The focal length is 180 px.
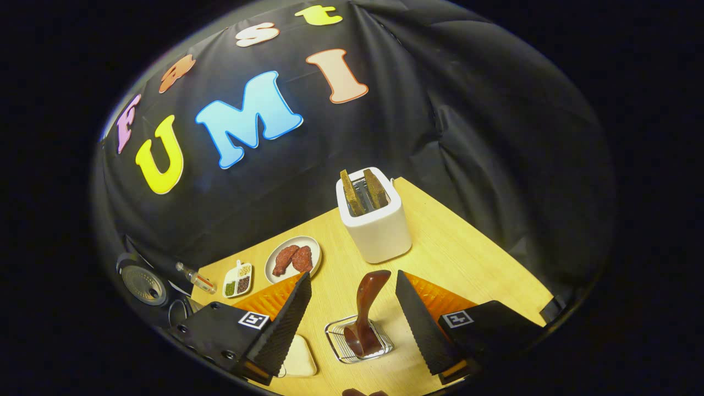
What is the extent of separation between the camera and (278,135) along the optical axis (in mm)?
592

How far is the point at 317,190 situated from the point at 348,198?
44.2 centimetres

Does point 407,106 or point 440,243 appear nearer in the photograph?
point 440,243

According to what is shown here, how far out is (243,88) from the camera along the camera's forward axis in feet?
1.448

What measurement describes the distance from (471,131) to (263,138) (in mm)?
860

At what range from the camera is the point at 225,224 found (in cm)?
65.0

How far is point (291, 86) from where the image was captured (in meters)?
0.514

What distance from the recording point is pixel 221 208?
2.021 ft

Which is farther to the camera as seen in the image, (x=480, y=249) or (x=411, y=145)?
(x=411, y=145)

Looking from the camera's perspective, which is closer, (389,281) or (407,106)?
(389,281)

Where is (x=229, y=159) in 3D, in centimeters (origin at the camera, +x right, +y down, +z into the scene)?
(-48.4, -18.8, 55.4)

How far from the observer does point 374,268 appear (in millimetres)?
410

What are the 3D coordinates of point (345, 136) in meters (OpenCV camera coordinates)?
(-0.032, -0.307, 0.691)

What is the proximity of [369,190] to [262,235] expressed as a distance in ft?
1.966

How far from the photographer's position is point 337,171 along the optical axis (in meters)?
0.748

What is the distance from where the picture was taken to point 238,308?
0.070 m

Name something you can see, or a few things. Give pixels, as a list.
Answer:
- spoon (364, 314)
- pale tray (300, 357)
- wire holder (340, 342)

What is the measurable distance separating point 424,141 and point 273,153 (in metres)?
0.686
